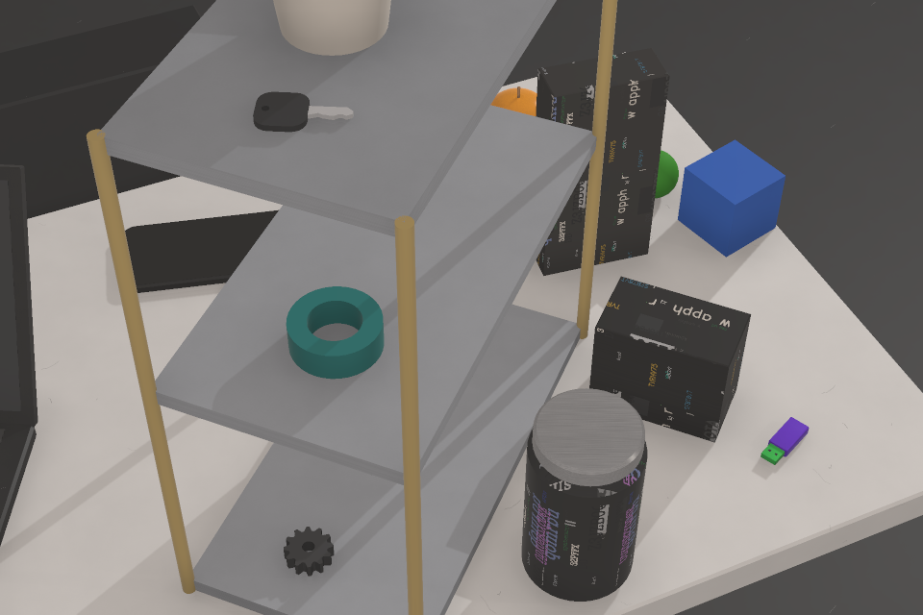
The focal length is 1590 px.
Query: Is the key at (291,111) located more distant from the camera compared to the jar at (583,494)?
Result: no
Query: Is the distance from the camera to the gear at (305,557) greater than the distance to the spot at pixel (634,268)?
Result: no
Query: What is the depth value of the phone at (192,250)? Round it. Tell me briefly.
Result: Close to 124 cm.
Query: What distance is the spot at pixel (383,541) from the camera at? Round it. Tell me briefly.
Result: Approximately 105 cm.
Query: Taking depth into account, what's the distance between the phone at (192,250) and the jar at (583,494)? Round it. Tell me briefly.
Result: ~44 cm
Query: How far away from the viewer does the spot at pixel (38,403) sit? Round it. Tell me briefly.
Result: Around 114 cm.
